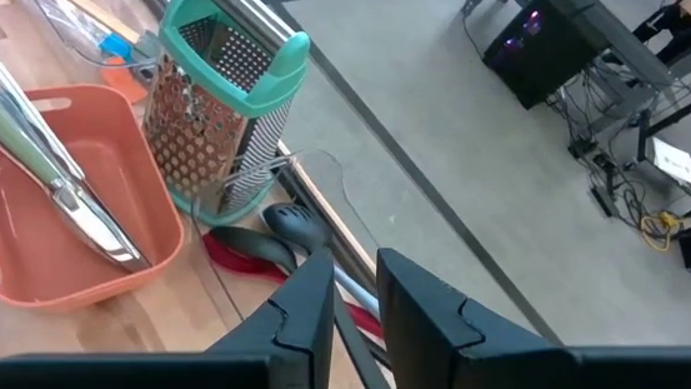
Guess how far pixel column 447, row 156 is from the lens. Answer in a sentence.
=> In camera coordinates, pixel column 447, row 156 has a depth of 206.0 cm.
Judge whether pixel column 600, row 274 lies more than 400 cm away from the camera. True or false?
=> false
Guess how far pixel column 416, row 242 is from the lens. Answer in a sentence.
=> The camera sees pixel column 416, row 242 at a depth of 169.8 cm.
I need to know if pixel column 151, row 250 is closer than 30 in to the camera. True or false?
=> true
